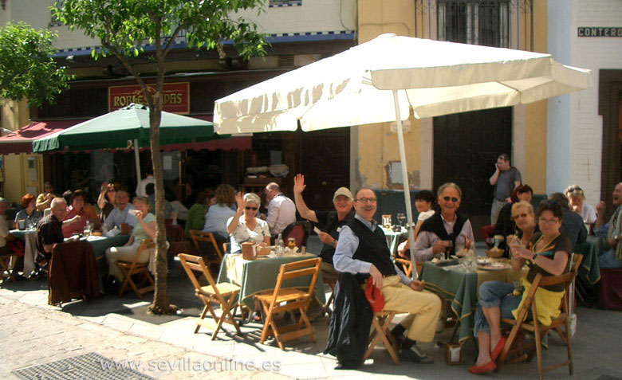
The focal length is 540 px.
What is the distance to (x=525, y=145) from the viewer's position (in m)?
10.9

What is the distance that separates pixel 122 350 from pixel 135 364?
47cm

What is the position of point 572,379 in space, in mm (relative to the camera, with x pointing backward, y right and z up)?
(-4285, 2074, -1507)

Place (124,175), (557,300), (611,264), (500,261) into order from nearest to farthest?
1. (557,300)
2. (500,261)
3. (611,264)
4. (124,175)

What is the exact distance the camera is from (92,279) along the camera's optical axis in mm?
6910

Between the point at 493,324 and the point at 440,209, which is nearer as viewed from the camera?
the point at 493,324

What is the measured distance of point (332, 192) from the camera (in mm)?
11914

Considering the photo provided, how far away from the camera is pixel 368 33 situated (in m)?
11.1

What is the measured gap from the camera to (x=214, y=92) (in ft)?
40.7

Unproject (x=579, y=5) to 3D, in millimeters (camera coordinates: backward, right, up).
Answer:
(-9594, 4771, 3290)

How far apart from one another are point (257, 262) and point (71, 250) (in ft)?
9.48

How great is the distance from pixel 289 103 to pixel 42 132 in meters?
8.67

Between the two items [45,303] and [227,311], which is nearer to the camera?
[227,311]

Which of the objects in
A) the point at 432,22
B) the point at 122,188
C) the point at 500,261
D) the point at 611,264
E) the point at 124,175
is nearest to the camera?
the point at 500,261

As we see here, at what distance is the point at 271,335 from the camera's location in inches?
212

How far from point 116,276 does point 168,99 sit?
21.0 ft

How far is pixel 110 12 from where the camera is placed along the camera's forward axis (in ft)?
20.9

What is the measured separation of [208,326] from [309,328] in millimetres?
1135

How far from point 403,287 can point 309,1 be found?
28.4ft

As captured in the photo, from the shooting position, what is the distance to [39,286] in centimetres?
793

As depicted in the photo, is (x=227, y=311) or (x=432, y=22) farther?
(x=432, y=22)

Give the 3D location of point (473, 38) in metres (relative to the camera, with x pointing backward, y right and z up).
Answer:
(-10.99, 3.31, 3.09)

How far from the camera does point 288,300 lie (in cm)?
514
